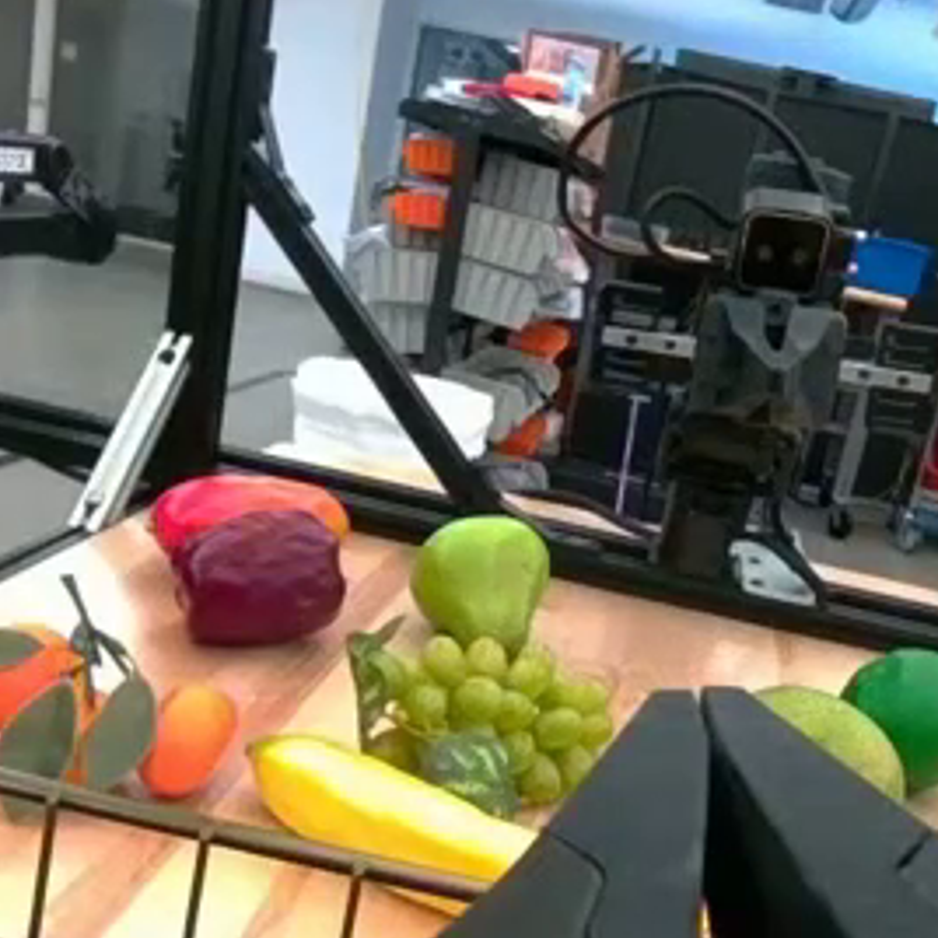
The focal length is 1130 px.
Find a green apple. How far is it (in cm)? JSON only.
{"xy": [481, 565], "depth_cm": 60.1}
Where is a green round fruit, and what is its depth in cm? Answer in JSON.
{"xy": [915, 691], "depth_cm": 54.0}
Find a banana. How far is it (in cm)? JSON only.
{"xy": [341, 796], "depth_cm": 40.5}
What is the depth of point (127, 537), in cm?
67.7
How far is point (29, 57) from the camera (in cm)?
501.9
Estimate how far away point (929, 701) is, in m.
0.538
